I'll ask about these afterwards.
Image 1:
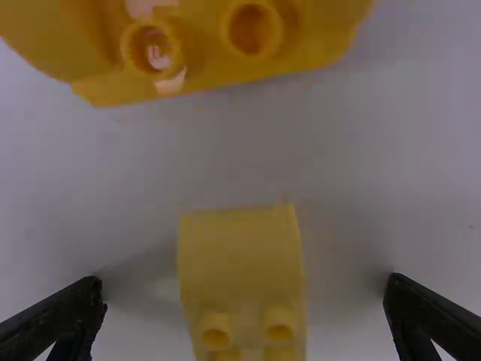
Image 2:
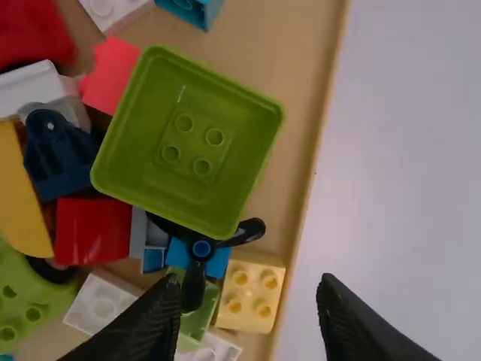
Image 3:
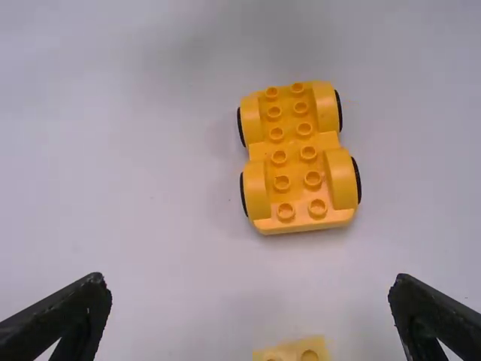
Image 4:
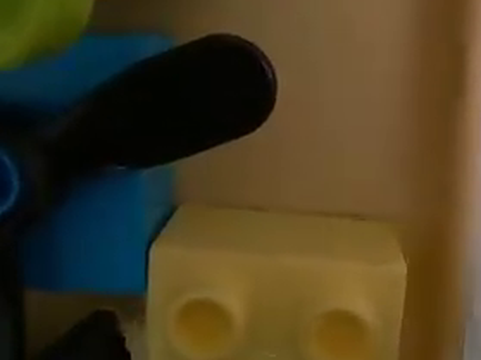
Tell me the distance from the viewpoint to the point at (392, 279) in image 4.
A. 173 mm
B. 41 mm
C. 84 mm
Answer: C. 84 mm
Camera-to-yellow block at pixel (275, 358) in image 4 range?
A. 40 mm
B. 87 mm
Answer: B. 87 mm
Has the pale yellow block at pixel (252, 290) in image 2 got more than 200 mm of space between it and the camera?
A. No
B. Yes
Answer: A. No
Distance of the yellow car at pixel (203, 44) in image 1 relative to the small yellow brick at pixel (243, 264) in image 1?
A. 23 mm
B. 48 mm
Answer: B. 48 mm
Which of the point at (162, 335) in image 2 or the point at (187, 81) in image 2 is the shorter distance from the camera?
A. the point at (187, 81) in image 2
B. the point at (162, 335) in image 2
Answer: B. the point at (162, 335) in image 2
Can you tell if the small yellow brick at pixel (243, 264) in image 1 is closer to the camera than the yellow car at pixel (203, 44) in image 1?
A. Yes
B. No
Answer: B. No
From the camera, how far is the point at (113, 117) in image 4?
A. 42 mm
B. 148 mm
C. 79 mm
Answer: C. 79 mm
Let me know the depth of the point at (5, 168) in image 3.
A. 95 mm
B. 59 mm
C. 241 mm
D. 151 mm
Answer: C. 241 mm
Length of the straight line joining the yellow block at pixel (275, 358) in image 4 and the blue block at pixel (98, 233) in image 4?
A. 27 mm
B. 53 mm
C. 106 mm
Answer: A. 27 mm
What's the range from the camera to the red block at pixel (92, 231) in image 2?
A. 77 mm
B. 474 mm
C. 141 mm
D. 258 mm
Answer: C. 141 mm
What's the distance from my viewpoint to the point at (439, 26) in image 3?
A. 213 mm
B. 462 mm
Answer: A. 213 mm
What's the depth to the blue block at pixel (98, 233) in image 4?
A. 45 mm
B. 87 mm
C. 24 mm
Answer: B. 87 mm
